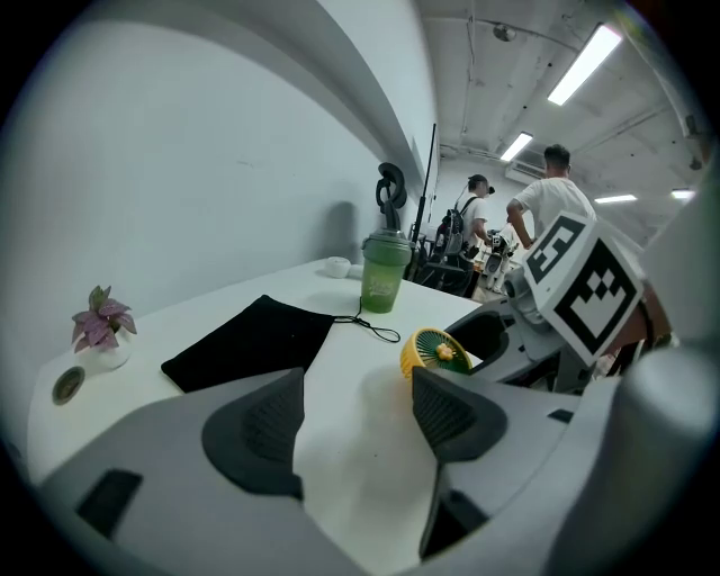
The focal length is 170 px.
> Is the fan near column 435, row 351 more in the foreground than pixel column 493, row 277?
yep
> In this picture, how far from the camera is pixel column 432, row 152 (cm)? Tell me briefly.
Pixel column 432, row 152 lies at roughly 93.1 cm from the camera.
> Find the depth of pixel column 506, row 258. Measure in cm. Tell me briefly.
The depth of pixel column 506, row 258 is 269.6 cm.
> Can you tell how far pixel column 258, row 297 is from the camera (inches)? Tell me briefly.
Pixel column 258, row 297 is at a depth of 12.0 in.
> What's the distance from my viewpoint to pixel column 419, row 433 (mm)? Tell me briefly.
From where the picture was taken, pixel column 419, row 433 is about 126 mm away.
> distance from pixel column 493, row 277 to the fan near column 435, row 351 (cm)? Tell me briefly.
The distance from pixel column 493, row 277 to the fan near column 435, row 351 is 393.7 cm.
